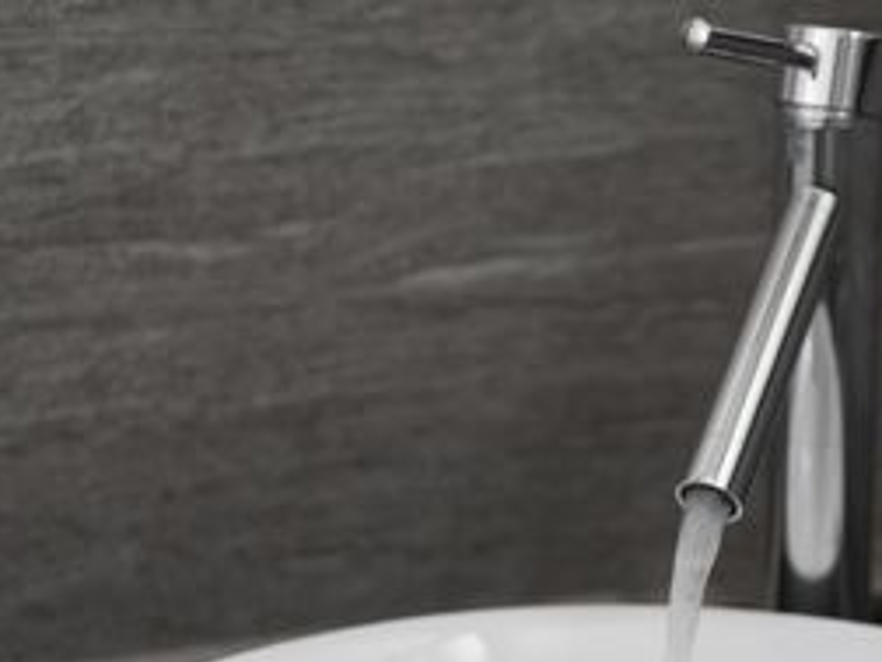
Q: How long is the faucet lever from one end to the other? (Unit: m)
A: Approx. 0.05 meters
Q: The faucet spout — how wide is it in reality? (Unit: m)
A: Approx. 0.02 meters
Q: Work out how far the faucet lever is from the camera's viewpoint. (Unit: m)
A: Approx. 1.55 meters
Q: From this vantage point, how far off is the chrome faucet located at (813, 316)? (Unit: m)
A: Approx. 1.61 meters
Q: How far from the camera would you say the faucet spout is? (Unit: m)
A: Approx. 1.55 meters
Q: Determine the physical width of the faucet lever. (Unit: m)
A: Approx. 0.01 meters
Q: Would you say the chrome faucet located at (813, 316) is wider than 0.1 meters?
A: No
